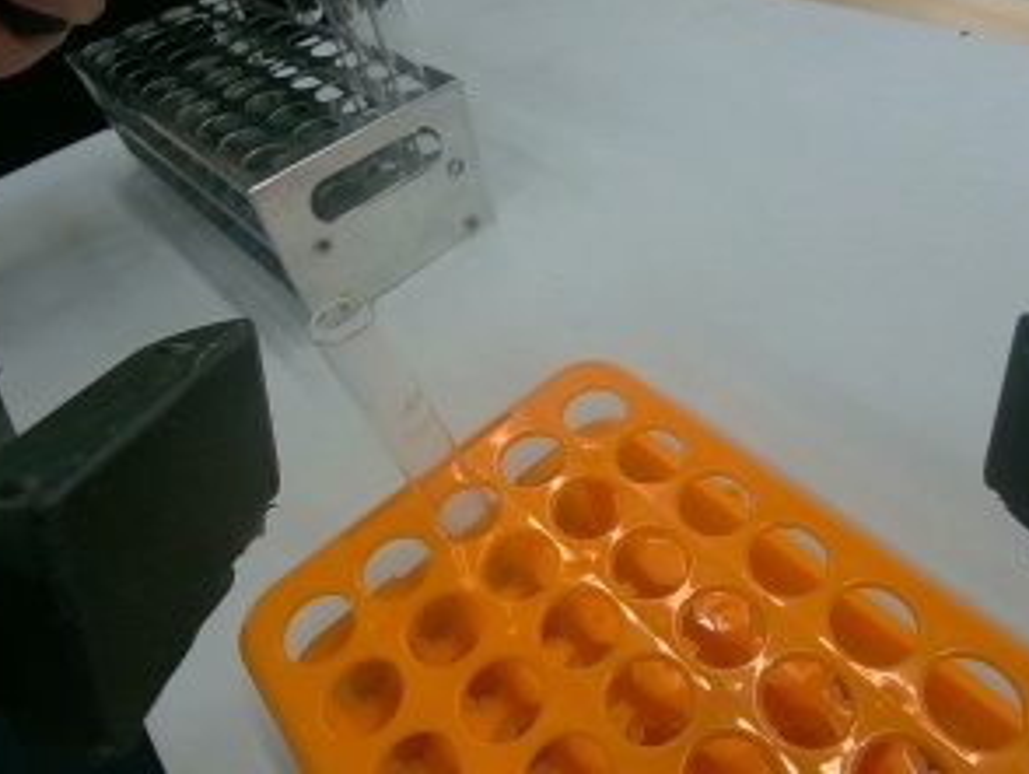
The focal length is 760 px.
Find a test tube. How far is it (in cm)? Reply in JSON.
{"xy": [379, 379], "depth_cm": 15.8}
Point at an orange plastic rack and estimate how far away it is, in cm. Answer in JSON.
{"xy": [600, 607], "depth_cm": 17.5}
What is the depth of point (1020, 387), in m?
0.080
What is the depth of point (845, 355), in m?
0.277
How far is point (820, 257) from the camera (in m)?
0.315
